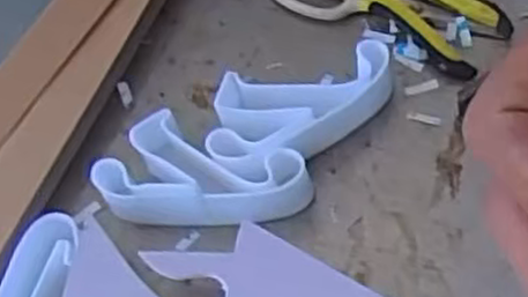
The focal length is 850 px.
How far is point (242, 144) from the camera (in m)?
0.56
